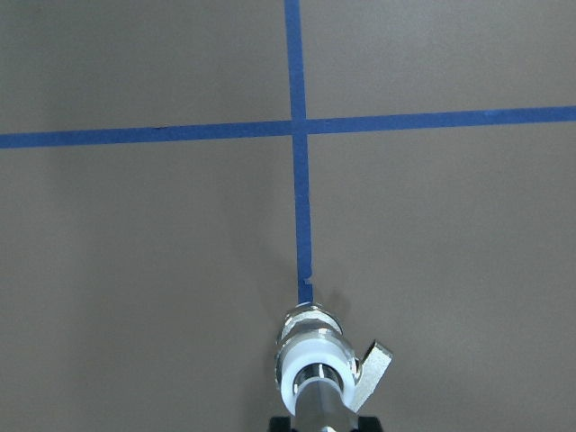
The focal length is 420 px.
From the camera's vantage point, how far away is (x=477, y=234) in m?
0.274

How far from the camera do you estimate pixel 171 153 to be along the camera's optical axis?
11.03 inches

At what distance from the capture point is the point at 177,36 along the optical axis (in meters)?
0.278

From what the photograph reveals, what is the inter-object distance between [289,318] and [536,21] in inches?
9.87

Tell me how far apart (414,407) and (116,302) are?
21.3cm

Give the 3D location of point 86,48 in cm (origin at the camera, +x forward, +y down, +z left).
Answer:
(28.1, -11.3, 13.6)

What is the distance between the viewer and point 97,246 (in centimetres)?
28.3

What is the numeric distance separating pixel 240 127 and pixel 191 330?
0.142 metres

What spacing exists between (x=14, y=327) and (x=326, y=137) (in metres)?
0.251

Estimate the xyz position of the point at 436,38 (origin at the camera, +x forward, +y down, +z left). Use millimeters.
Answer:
(273, -116, -98)

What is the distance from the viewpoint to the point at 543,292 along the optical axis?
0.273 metres

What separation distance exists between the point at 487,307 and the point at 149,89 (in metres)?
0.268

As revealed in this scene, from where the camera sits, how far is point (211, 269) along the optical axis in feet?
0.921

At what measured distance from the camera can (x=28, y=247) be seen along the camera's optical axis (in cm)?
28.5

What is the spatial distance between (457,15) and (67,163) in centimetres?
27.9

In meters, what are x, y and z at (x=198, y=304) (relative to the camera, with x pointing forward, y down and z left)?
(0.281, 0.061, 0.061)

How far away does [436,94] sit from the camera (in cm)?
27.3

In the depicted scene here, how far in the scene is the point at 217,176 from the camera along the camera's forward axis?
279mm
